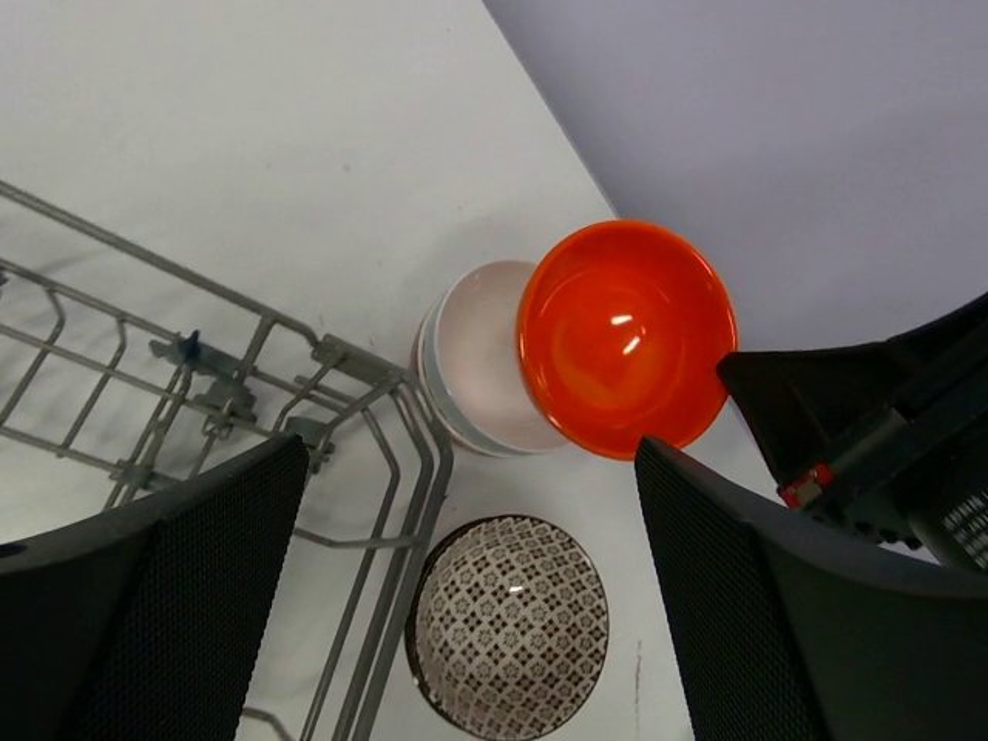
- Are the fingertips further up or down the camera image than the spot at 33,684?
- In the camera image, the fingertips appear further up.
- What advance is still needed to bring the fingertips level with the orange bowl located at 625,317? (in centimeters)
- Something like 13.8 centimetres.
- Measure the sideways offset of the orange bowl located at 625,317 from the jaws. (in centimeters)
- Roughly 7.2 centimetres to the right for the orange bowl located at 625,317.
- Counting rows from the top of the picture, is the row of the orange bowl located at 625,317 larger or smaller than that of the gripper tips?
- The row number is smaller for the orange bowl located at 625,317.
